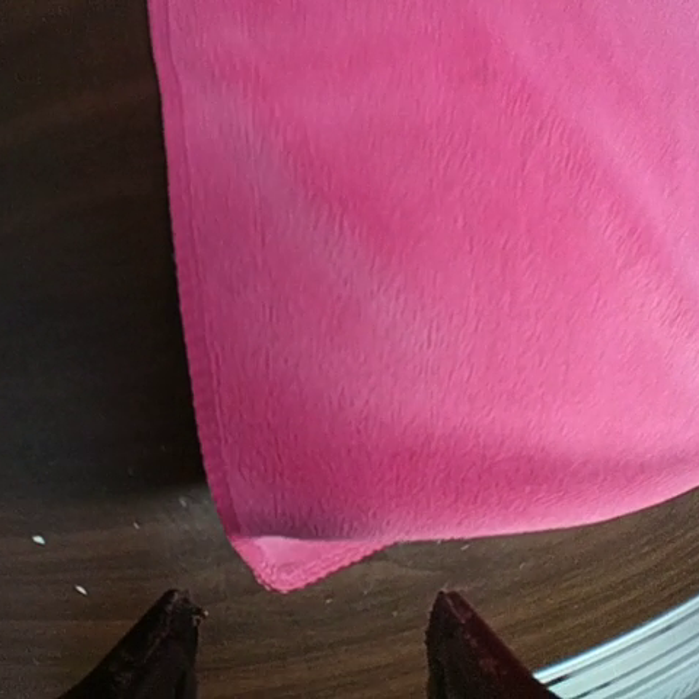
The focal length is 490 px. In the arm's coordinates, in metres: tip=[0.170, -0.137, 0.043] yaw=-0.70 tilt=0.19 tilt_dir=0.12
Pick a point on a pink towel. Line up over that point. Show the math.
Pink towel: at (465, 219)
Where the gripper would land: (292, 519)
Gap right in the image: about 0.044 m
Gap up in the image: about 0.080 m
Image right, in the arm's axes = (cos(yaw), sin(yaw)) = (cos(-0.70), sin(-0.70)) = (0.765, -0.644)
Image up, in the arm's axes = (-sin(yaw), cos(yaw)) = (0.644, 0.765)
Move = gap right * image right + gap up * image up = 0.044 * (0.765, -0.644) + 0.080 * (0.644, 0.765) = (0.085, 0.033) m
Target = tip + move = (0.170, -0.137) + (0.085, 0.033) = (0.255, -0.104) m
Distance to move = sqrt(0.085^2 + 0.033^2) = 0.091 m
Lined up already (within 0.02 m)? 0.091 >= 0.02, so no
